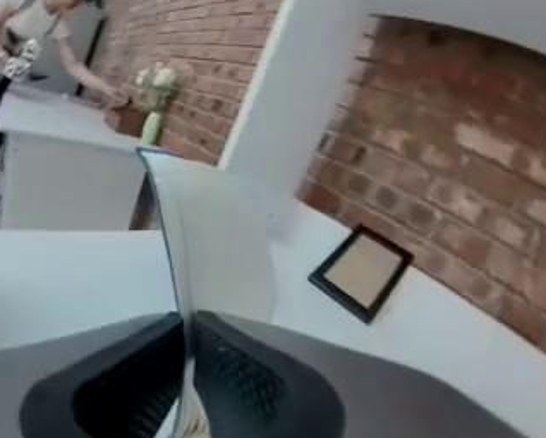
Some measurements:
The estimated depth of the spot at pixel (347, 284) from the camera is 40.1 cm.
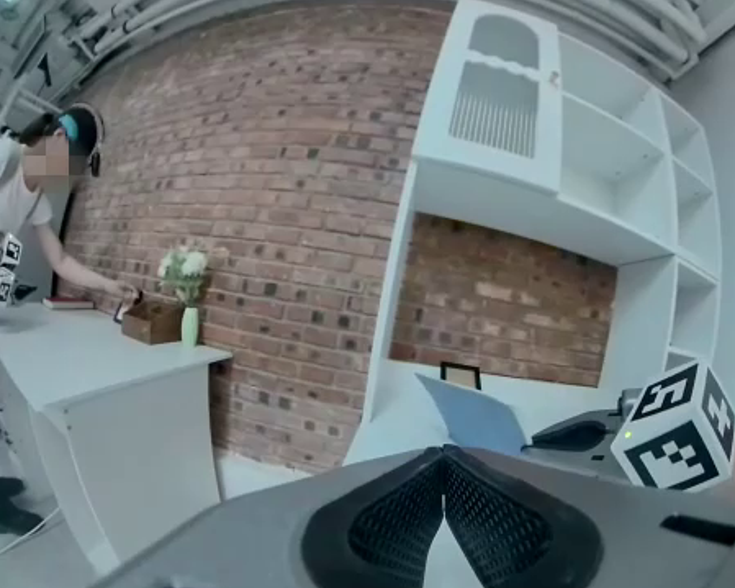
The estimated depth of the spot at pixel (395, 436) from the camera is 38.4 cm.
